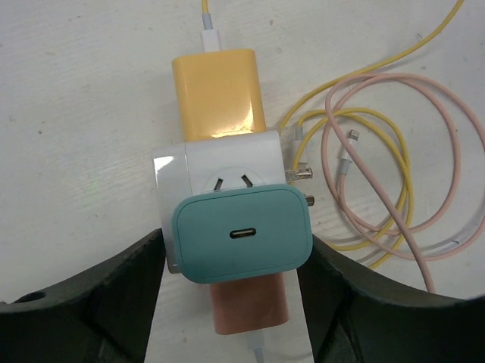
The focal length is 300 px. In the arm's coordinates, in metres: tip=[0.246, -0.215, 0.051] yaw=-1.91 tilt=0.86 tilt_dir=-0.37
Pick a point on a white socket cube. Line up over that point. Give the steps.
White socket cube: at (228, 162)
Where the gripper would land: (231, 232)
Offset right in the image ≈ -0.001 m
Offset up in the image ≈ 0.034 m
Image right, in the arm's axes = (cos(yaw), sin(yaw)) = (cos(-1.91), sin(-1.91)) = (-0.333, -0.943)
Image up, in the arm's axes = (-sin(yaw), cos(yaw)) = (0.943, -0.333)
Move = offset right × image right + offset up × image up = -0.001 × (-0.333, -0.943) + 0.034 × (0.943, -0.333) = (0.032, -0.010) m
Target = tip + move = (0.246, -0.215) + (0.032, -0.010) = (0.278, -0.225) m
Distance to move = √(0.032² + (-0.010)²) = 0.034 m
Lined up to begin with (within 0.02 m)? 0.034 ≥ 0.02, so no
